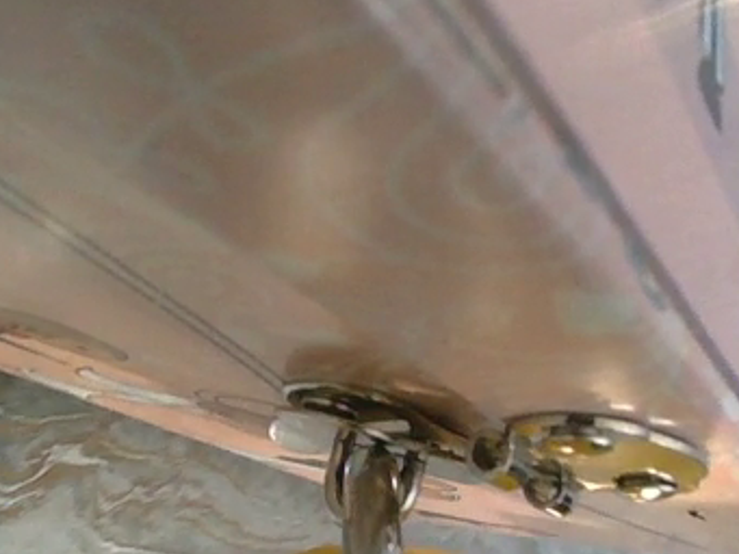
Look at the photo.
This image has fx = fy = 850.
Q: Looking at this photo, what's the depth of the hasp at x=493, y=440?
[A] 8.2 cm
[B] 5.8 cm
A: [A]
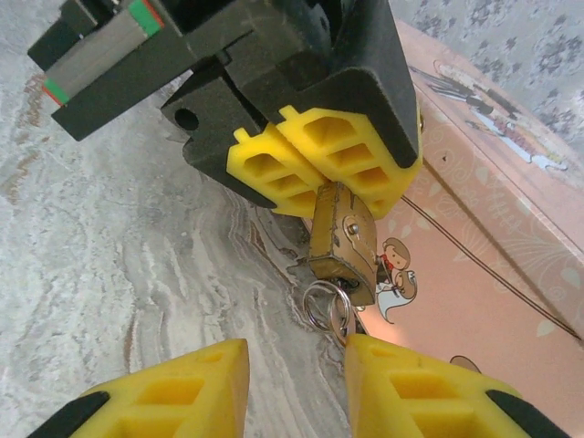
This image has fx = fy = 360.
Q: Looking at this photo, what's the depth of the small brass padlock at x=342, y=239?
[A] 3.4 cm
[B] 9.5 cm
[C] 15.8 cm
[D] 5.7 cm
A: [B]
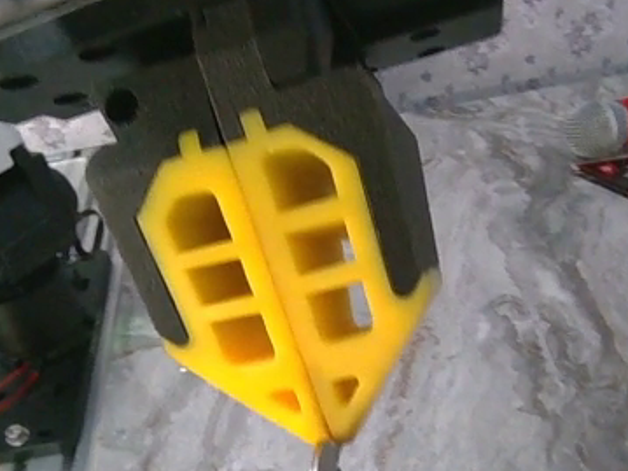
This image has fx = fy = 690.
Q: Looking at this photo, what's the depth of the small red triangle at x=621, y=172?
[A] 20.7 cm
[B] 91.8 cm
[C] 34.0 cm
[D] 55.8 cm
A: [D]
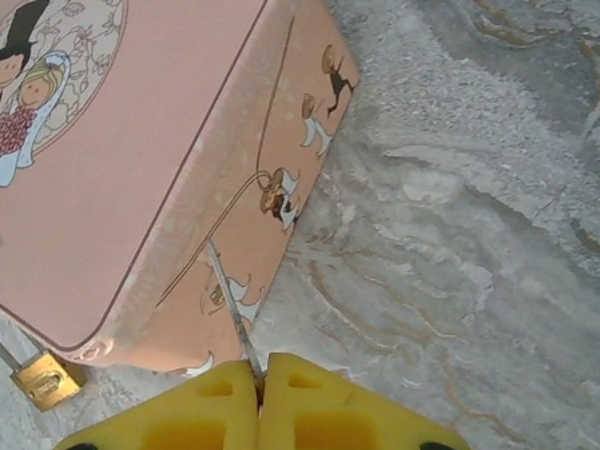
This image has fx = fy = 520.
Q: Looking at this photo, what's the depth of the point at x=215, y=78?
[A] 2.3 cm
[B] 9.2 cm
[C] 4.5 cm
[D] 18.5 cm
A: [D]
